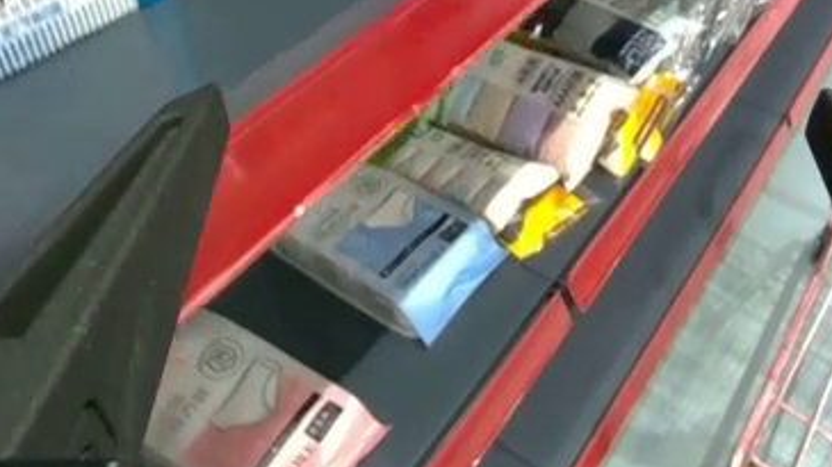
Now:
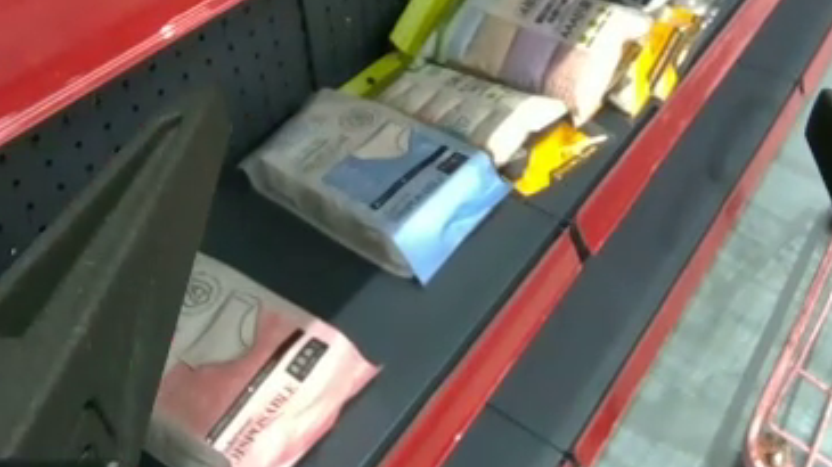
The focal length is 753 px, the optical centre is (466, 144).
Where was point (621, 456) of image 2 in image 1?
out of view
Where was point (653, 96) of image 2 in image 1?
[639, 159]
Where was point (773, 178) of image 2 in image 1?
[761, 209]
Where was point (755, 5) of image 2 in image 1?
[738, 63]
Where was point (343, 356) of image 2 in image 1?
[355, 418]
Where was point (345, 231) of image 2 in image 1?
[356, 294]
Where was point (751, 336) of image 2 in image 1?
[737, 366]
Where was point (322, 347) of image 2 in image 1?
[337, 410]
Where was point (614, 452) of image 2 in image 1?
out of view
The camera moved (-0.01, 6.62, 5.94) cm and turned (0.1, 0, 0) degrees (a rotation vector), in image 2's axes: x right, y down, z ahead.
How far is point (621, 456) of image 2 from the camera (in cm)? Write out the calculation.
Match in image 1: out of view, so can't triangulate
Estimated depth ≈ 101.6 cm
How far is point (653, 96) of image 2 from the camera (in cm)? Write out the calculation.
Match in image 1: (639, 159)
Lens distortion: small
Without the rotation = (639, 159) rotated by (-0.1, 0, 0) degrees = (639, 160)
Shift in y = 160 - 96 = 64 px
Pixels from centre = 160 - 144 = 16 px
Depth = (focal length × move down - pixels from centre × move ahead) / shift = (753 × 6.62 - 16 × 5.94) / 64 = (4984.86 - 95.04) / 64 = 4889.82 / 64 = 76.4 cm
